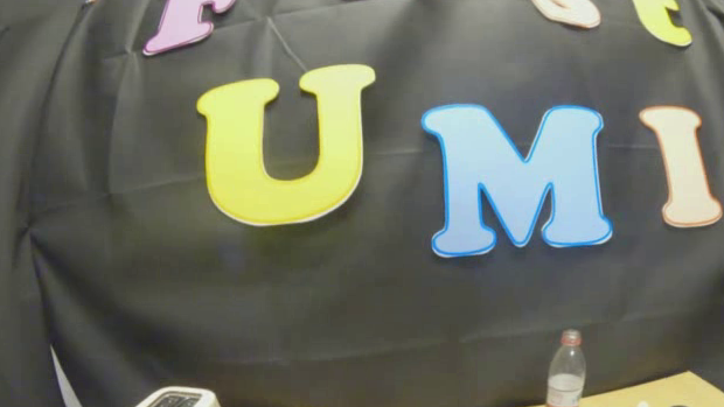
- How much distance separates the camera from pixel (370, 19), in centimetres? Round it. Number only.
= 71
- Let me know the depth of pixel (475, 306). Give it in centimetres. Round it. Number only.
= 62
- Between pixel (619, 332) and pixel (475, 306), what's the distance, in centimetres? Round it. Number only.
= 33
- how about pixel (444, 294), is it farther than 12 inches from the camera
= yes
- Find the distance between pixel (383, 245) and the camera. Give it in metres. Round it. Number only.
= 0.64
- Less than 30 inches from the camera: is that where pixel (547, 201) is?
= yes
